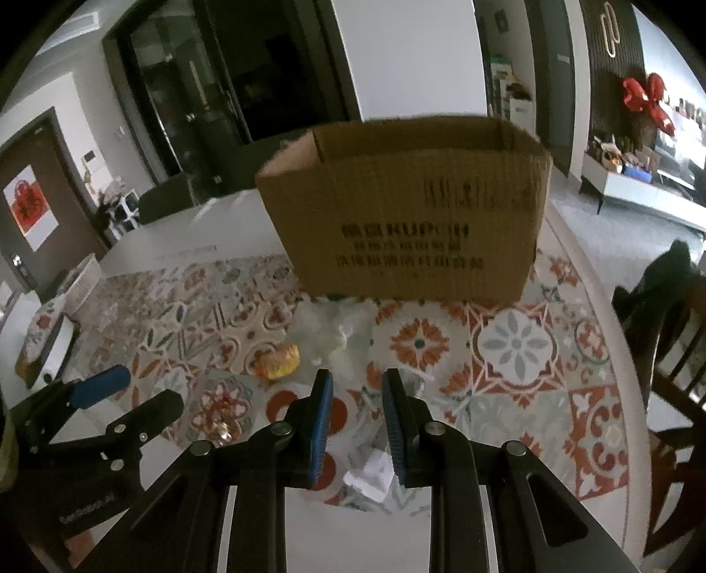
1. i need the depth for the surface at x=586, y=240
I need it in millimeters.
Close to 1251 mm.
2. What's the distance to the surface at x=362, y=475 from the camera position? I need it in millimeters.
I'd estimate 173 mm.
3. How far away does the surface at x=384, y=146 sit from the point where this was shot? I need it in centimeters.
Its depth is about 28.3 cm.
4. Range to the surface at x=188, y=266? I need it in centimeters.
I'd say 44.1 cm.
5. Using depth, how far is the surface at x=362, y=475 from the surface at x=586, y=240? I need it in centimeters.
~189.7 cm
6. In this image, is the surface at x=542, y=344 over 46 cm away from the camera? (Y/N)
N
